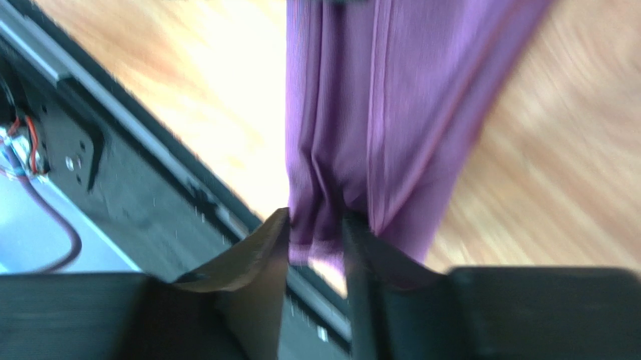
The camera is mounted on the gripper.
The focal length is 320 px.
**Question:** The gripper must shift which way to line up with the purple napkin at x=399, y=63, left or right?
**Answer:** Right

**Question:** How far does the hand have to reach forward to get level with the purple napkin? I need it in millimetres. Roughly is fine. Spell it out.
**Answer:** Twenty-nine millimetres

